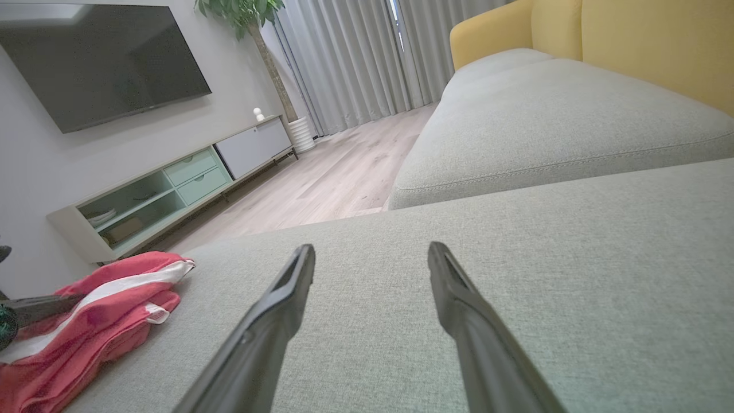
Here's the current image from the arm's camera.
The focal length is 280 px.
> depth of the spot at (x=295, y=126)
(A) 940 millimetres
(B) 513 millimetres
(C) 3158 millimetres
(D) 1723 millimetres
C
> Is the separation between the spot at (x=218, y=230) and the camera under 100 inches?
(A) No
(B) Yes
B
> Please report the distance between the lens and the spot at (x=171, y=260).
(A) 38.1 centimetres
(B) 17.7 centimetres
A
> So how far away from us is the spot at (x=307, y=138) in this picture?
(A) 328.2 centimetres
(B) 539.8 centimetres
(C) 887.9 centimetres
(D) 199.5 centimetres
A
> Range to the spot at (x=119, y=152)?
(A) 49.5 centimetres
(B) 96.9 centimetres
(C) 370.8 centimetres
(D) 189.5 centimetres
D
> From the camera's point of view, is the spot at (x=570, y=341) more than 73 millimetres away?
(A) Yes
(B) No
A
